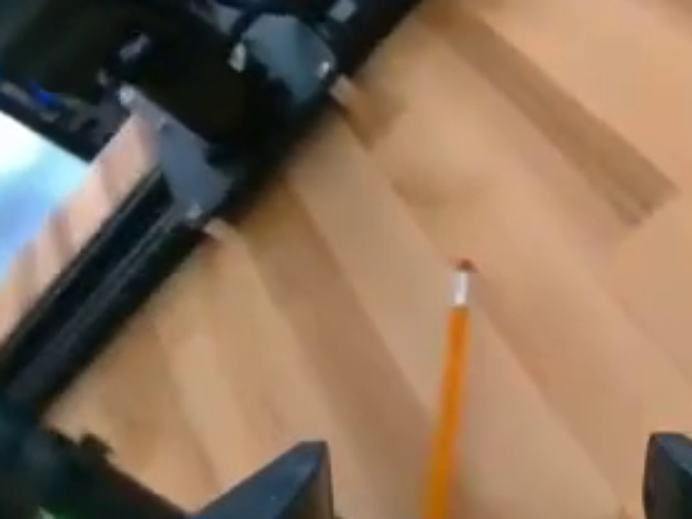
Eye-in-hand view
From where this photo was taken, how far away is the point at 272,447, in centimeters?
About 37.5cm.

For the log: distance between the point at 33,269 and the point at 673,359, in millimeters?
About 508mm.

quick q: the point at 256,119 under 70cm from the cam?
Yes.

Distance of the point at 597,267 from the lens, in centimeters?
About 30.0cm.

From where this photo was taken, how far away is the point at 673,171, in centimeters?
About 29.7cm.

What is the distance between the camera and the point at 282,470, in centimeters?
About 9.4cm.

